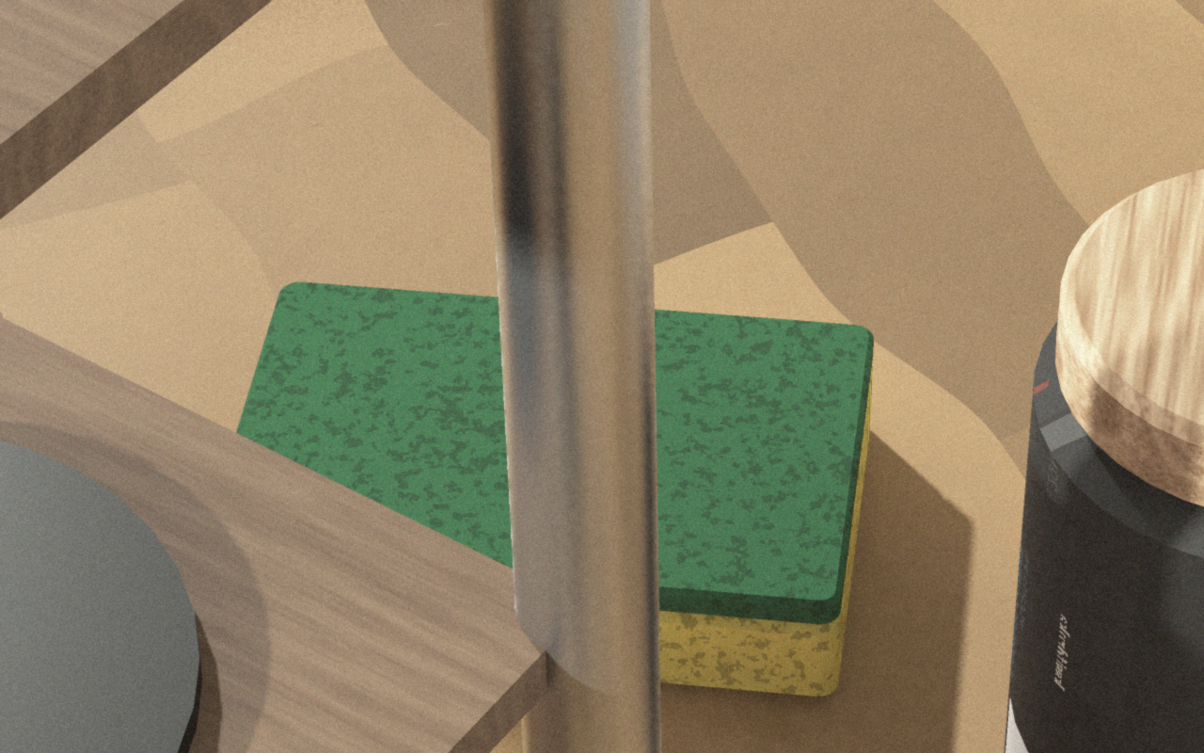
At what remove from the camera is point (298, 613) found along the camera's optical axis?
46.7 centimetres

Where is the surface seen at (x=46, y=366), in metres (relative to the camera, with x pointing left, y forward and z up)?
(0.076, 0.502, 0.001)

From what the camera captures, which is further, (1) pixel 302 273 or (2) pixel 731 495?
(1) pixel 302 273

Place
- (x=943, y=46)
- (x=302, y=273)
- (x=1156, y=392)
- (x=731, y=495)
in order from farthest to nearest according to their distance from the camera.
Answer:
1. (x=943, y=46)
2. (x=302, y=273)
3. (x=731, y=495)
4. (x=1156, y=392)

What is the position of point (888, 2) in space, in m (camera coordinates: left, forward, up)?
(-0.062, 0.793, 0.081)

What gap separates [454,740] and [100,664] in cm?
4.6

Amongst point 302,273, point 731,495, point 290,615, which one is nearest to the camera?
point 290,615

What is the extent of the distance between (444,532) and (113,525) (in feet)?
0.562

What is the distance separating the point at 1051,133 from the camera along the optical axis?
29.88 inches

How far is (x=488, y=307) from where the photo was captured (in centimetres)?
68.4

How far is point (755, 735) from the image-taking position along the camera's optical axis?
0.638 metres

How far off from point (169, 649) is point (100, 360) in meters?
0.263

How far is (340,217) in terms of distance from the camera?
744 millimetres

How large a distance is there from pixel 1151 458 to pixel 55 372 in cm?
15.3

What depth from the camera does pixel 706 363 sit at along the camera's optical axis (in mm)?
672

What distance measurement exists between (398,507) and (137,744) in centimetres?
20.2

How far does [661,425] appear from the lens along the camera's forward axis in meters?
0.660

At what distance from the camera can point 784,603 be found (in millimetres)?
628

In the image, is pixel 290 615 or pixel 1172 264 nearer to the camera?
pixel 290 615

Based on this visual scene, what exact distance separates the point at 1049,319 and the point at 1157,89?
77 millimetres

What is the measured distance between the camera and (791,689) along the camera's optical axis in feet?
2.105

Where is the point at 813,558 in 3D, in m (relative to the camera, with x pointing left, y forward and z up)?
(-0.037, 0.634, -0.032)
